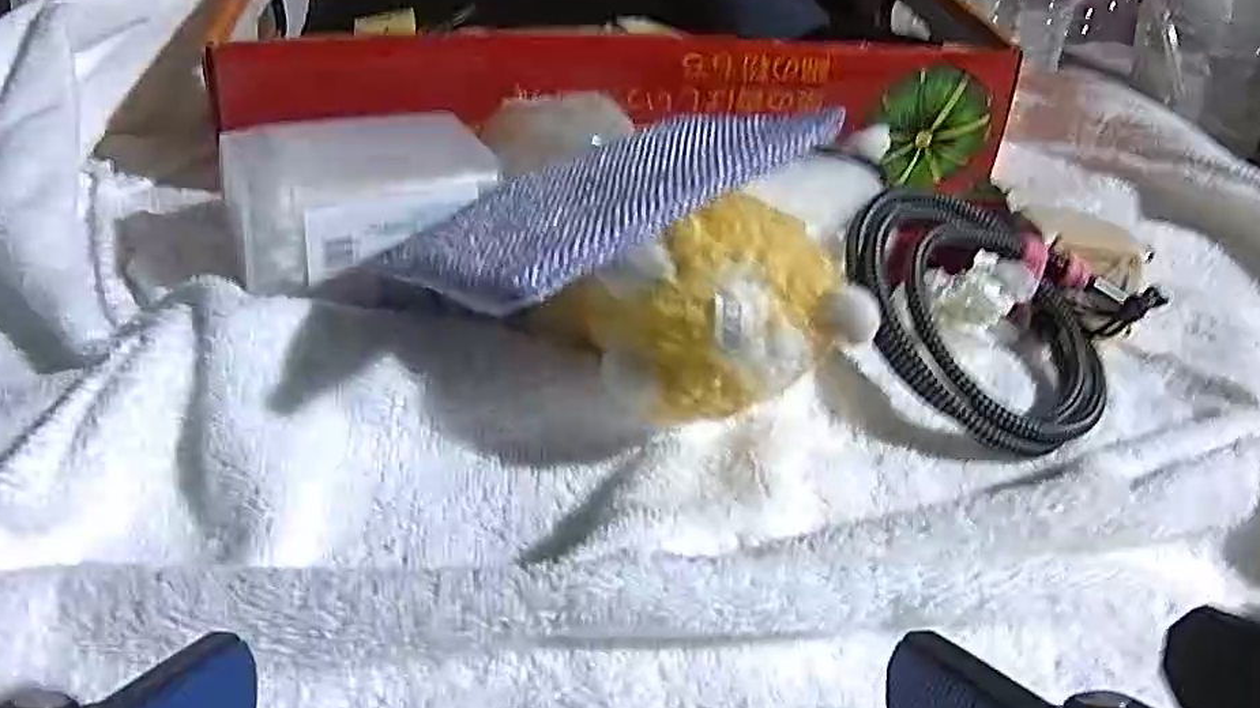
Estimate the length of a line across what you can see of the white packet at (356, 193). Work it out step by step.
Physical size: about 8.6 cm
Opposite edges: (229, 220), (500, 164)
Apparent size = sqrt((500 - 229)^2 + (220 - 164)^2) = 277 px
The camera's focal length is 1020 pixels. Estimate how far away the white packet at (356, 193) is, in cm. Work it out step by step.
Distance = focal length * physical size / apparent size = 1020 * 8.6 / 277 = 31.7 cm
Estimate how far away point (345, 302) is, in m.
0.27
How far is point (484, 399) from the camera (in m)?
0.26
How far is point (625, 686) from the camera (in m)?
0.19
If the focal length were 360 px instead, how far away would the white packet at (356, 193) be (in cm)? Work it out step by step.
Distance = focal length * physical size / apparent size = 360 * 8.6 / 277 = 11.2 cm
